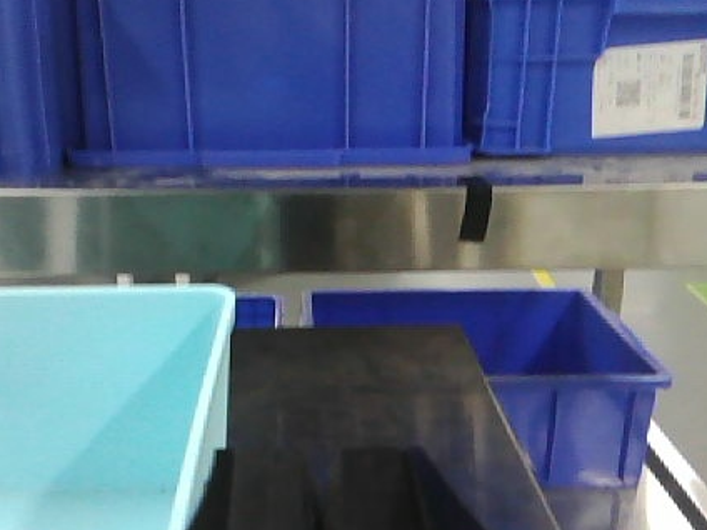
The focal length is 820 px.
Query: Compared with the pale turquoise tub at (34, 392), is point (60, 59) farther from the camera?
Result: yep
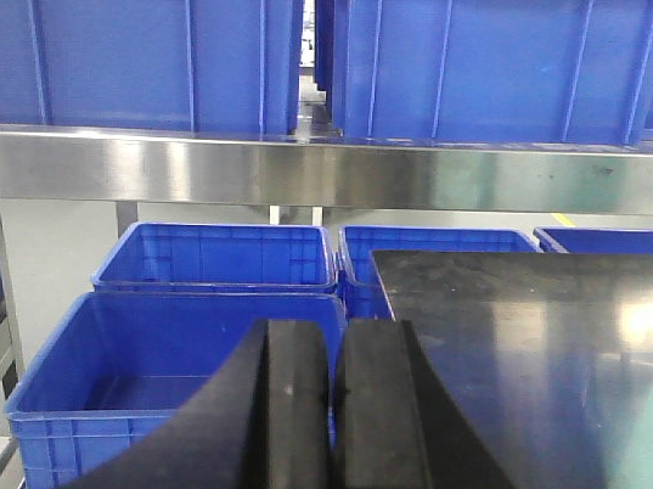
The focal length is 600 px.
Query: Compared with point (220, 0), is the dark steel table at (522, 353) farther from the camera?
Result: nope
